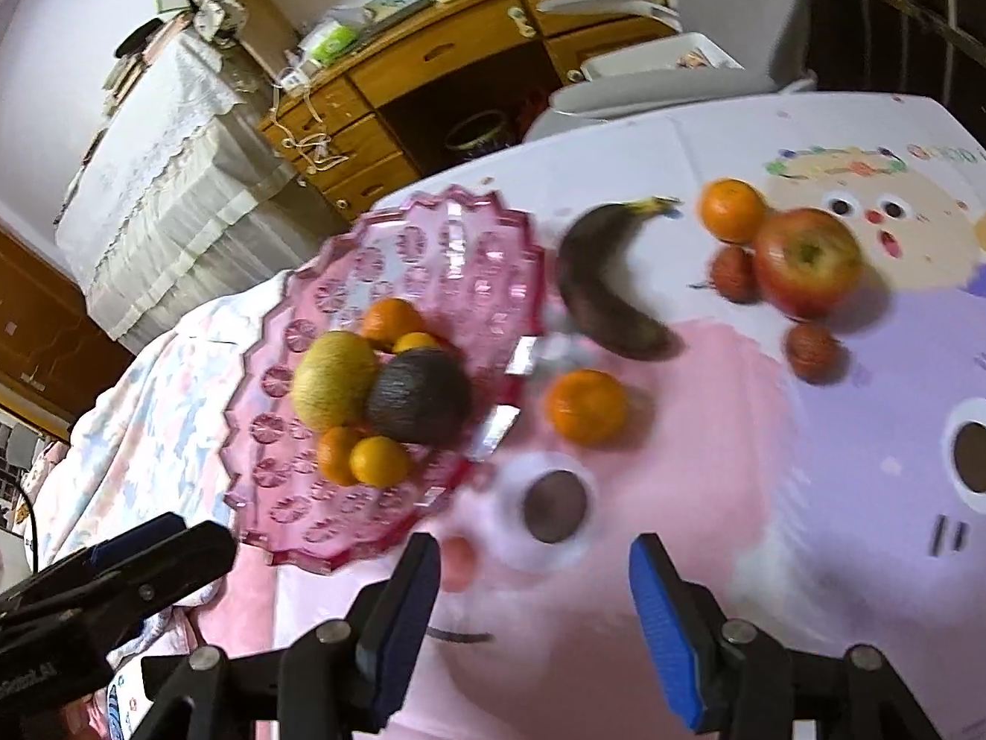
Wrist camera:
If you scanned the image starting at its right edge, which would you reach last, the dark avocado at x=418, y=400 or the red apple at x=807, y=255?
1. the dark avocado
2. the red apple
1.
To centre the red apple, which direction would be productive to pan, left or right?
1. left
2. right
2.
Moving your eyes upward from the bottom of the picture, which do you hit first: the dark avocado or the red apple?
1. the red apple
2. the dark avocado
2.
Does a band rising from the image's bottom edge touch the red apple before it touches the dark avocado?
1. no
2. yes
1.
